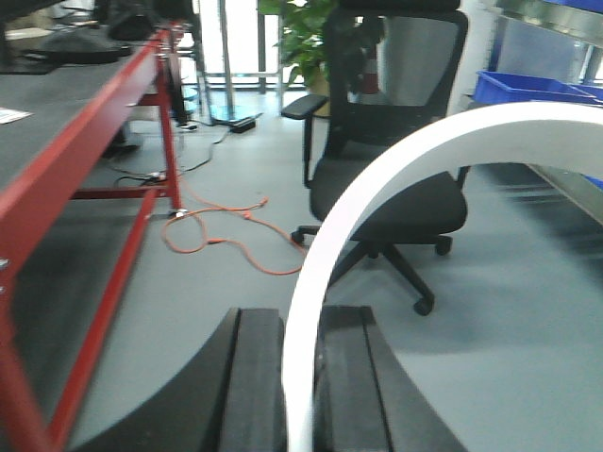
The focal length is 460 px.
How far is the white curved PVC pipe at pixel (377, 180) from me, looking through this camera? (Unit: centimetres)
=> Depth: 11.5 centimetres.
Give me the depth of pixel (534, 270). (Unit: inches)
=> Pixel (534, 270) sits about 74.6 inches away.
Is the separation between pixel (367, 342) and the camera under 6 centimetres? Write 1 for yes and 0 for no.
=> 0
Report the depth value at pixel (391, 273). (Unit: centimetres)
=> 182.2 centimetres or so.
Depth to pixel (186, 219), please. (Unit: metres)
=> That's 1.971 metres.
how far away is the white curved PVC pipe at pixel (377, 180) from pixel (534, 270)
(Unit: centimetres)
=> Just about 200.4 centimetres.
